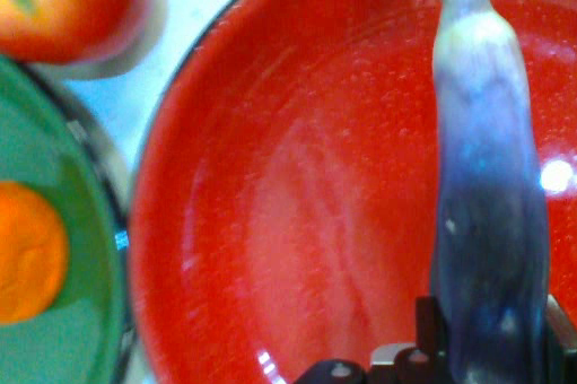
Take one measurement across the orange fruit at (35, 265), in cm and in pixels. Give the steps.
True size ≈ 5.2 cm
Endpoints: (35, 192), (35, 315)
Apparent size = 315 − 192 = 123 px
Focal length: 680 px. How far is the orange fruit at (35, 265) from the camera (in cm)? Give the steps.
Distance = focal length × true size / apparent size = 680 × 5.2 / 123 = 28.7 cm
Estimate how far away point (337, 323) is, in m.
0.276
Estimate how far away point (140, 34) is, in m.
0.284
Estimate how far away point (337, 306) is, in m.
0.275
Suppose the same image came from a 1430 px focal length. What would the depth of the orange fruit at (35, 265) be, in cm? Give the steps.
Distance = focal length × true size / apparent size = 1430 × 5.2 / 123 = 60.5 cm
